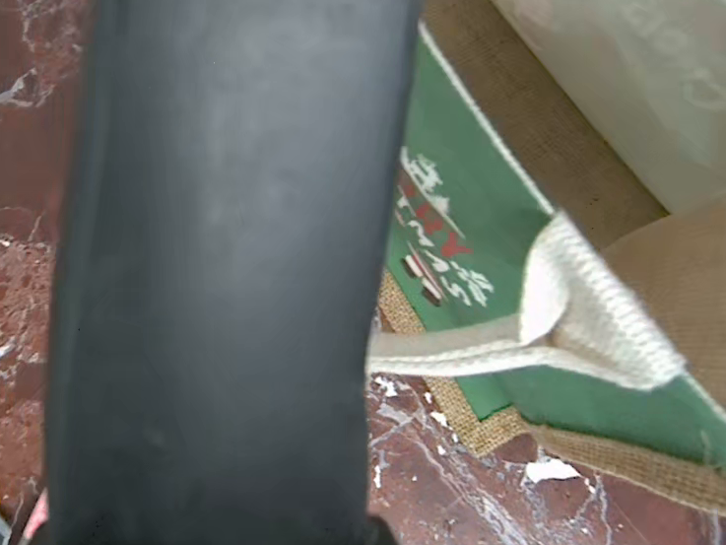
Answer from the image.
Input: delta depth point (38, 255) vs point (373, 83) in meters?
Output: approximately 0.289m
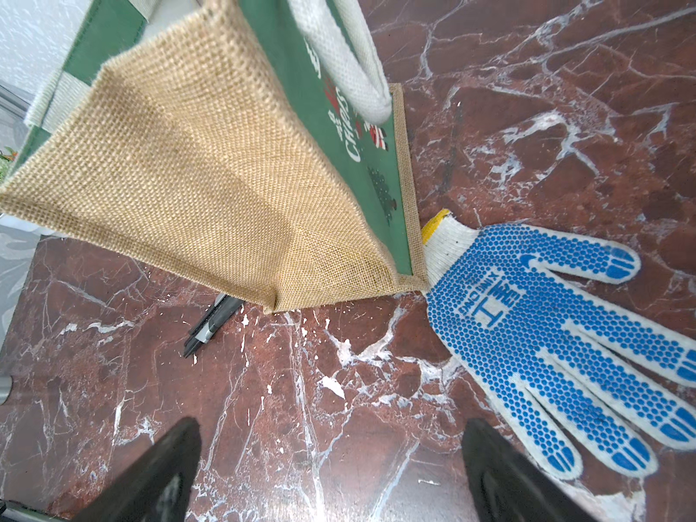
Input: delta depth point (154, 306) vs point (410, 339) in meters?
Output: approximately 0.132m
